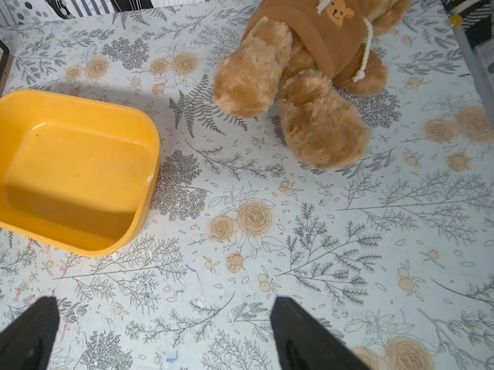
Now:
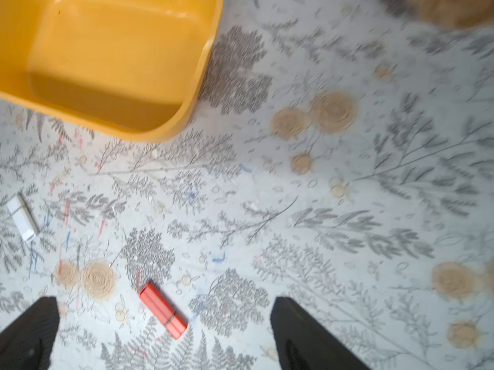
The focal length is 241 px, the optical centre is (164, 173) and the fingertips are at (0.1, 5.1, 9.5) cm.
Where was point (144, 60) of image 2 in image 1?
[106, 176]
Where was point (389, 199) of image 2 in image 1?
[305, 292]
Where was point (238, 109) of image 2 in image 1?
[182, 216]
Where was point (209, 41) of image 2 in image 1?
[153, 165]
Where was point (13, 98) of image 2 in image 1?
out of view
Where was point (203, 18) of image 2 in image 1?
[150, 146]
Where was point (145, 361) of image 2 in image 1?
out of view
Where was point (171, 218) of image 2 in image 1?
[129, 319]
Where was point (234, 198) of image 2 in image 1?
[183, 297]
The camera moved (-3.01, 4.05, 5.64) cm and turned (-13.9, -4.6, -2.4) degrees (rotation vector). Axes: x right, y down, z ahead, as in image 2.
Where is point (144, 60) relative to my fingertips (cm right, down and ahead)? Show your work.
In image 1: (106, 176)
Lens distortion: small, but non-square pixels can throw off triangulation
Estimated depth ~ 27.5 cm
Right of the camera ~ -2.3 cm
Down from the camera ~ -12.0 cm
Offset = (right, down, depth) - fingertips = (-2.3, -12.0, 27.5) - (0.1, 5.1, 9.5) = (-2.4, -17.1, 18.0) cm
If I closed now, would that point be between the fingertips? no
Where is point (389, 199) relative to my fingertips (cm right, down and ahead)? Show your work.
In image 1: (305, 292)
Lens distortion: small
With the camera's turn undone = (305, 292) rotated by (13.9, 4.6, 2.4) degrees = (314, 235)
Shift in x = 314 - 389 = -75 px
Pixels from centre = 314 - 164 = 150 px
Depth = (focal length * move right - pixels from centre * move ahead) / shift = (241 * (-3.01) - 150 * 5.64) / (-75) = (-725.41 - 846) / (-75) = -1571.41 / (-75) = 21.0 cm
Right of the camera = (x - centre x) * depth / focal length = (389 - 164) * 21.0 / 241 = 19.6 cm
Down from the camera = (y - centre y) * depth / focal length = (199 - 173) * 21.0 / 241 = 2.3 cm
Offset = (right, down, depth) - fingertips = (19.6, 2.3, 21.0) - (0.1, 5.1, 9.5) = (19.5, -2.8, 11.5) cm
If I closed now, would that point be between the fingertips? no
